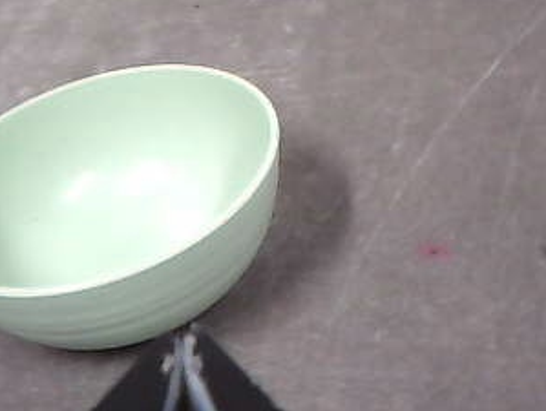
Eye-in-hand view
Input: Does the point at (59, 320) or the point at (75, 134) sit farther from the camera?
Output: the point at (75, 134)
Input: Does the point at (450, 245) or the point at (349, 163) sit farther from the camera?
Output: the point at (349, 163)
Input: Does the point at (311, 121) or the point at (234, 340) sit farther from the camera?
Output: the point at (311, 121)
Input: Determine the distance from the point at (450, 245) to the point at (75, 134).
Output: 16.3 centimeters
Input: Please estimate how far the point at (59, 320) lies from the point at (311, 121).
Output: 18.0 centimeters
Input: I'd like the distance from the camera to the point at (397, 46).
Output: 43.0 centimeters
